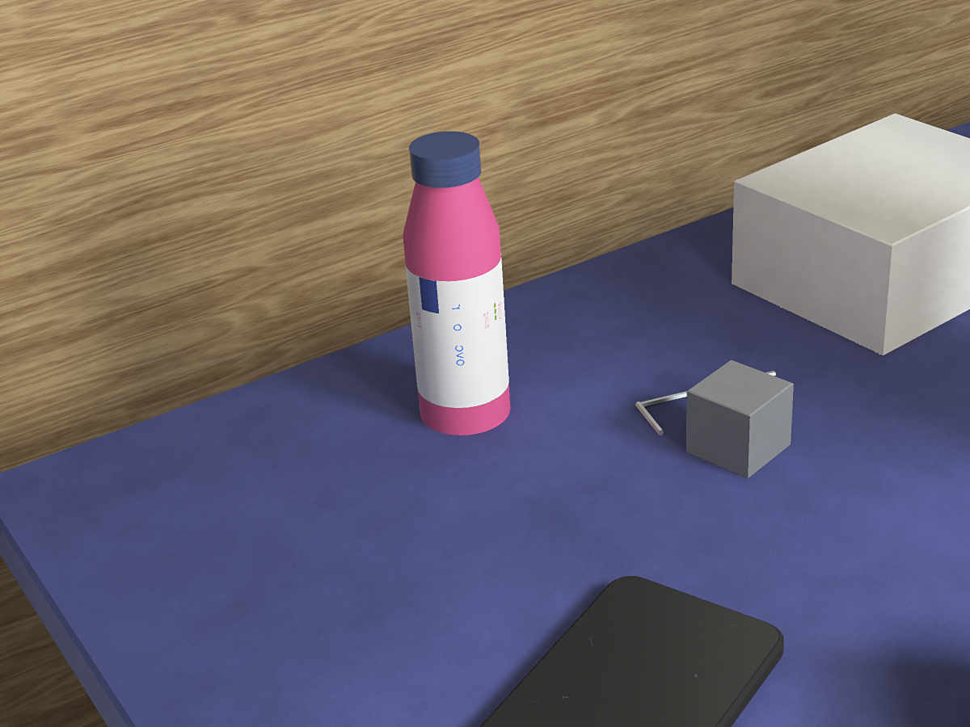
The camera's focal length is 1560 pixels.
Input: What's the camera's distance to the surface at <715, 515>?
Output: around 652 millimetres
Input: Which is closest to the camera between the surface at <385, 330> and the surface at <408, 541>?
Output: the surface at <408, 541>
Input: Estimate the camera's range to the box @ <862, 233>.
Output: around 733 millimetres
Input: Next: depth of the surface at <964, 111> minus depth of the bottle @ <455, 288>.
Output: around 809 millimetres
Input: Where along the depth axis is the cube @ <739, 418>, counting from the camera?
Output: around 661 millimetres
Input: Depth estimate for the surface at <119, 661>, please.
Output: around 596 millimetres
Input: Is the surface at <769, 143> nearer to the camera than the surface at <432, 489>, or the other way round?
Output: the surface at <432, 489>
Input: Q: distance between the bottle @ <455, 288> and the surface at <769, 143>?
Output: around 749 millimetres
